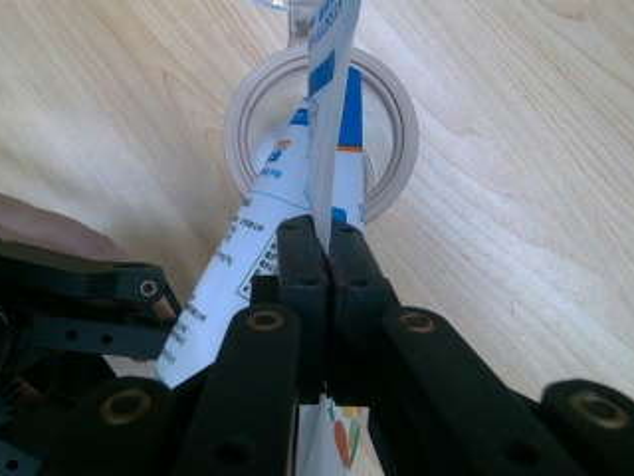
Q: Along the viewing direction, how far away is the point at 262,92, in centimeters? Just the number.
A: 17.5
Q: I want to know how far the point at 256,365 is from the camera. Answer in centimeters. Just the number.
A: 6.2
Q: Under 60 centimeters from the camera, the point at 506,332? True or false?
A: True
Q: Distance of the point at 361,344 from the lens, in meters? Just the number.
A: 0.082
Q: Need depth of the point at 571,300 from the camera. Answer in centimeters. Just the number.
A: 27.1
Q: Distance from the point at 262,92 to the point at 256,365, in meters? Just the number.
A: 0.138
